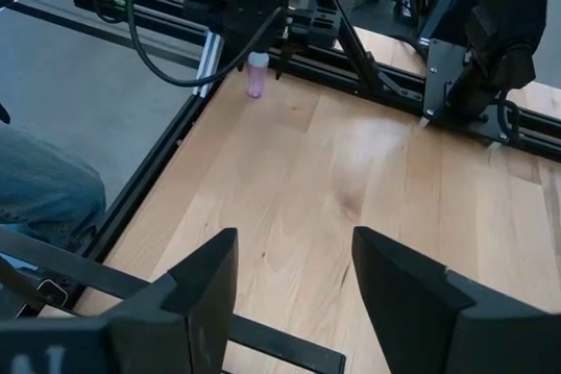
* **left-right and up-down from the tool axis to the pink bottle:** 2.8 cm to the left / 5.4 cm up.
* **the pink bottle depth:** 44.7 cm.
